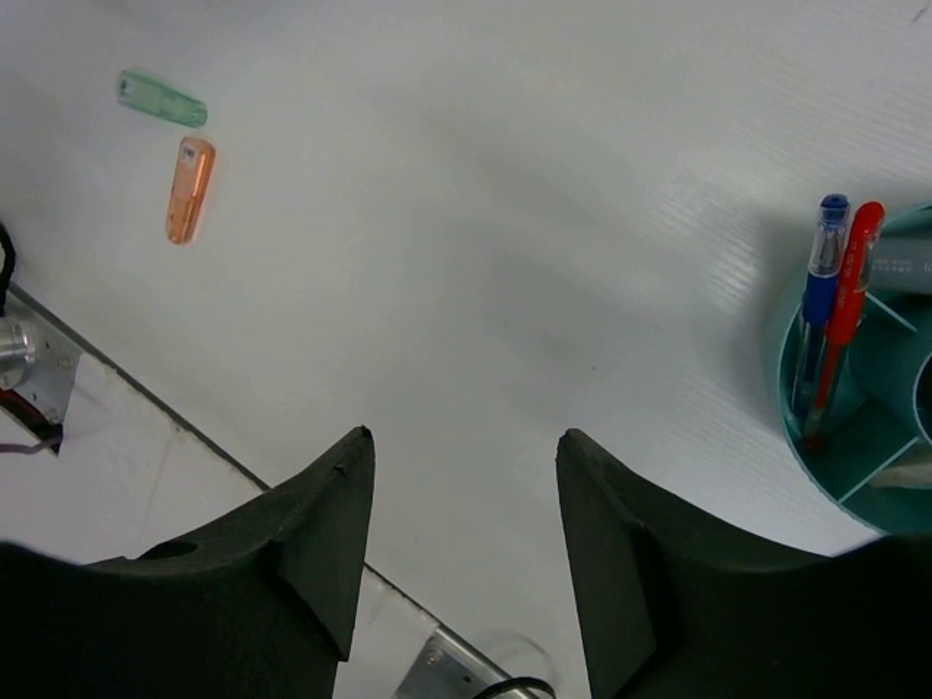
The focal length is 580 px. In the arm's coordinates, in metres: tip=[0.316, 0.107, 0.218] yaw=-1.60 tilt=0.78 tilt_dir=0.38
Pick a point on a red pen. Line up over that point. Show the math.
Red pen: at (868, 219)
Where the gripper would land: (604, 336)
Gap right in the picture ≈ 0.111 m
Gap up in the picture ≈ 0.060 m
Picture right, in the arm's axes = (cos(yaw), sin(yaw)) = (cos(-1.60), sin(-1.60)) = (-0.029, -1.000)
Picture up, in the arm's axes = (-sin(yaw), cos(yaw)) = (1.000, -0.029)
Move = gap right * picture right + gap up * picture up = 0.111 * (-0.029, -1.000) + 0.060 * (1.000, -0.029) = (0.057, -0.113) m
Target = tip + move = (0.316, 0.107) + (0.057, -0.113) = (0.373, -0.006) m
Distance to move = sqrt(0.057^2 + (-0.113)^2) = 0.127 m
Lined up to begin with (within 0.02 m)? 0.127 >= 0.02, so no
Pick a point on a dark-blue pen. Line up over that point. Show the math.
Dark-blue pen: at (826, 254)
Where the gripper would land: (604, 336)
Gap right in the picture ≈ 0.100 m
Gap up in the picture ≈ 0.049 m
Picture right, in the arm's axes = (cos(yaw), sin(yaw)) = (cos(-1.60), sin(-1.60)) = (-0.029, -1.000)
Picture up, in the arm's axes = (-sin(yaw), cos(yaw)) = (1.000, -0.029)
Move = gap right * picture right + gap up * picture up = 0.100 * (-0.029, -1.000) + 0.049 * (1.000, -0.029) = (0.046, -0.101) m
Target = tip + move = (0.316, 0.107) + (0.046, -0.101) = (0.362, 0.006) m
Distance to move = sqrt(0.046^2 + (-0.101)^2) = 0.111 m
Lined up to begin with (within 0.02 m)? 0.111 >= 0.02, so no
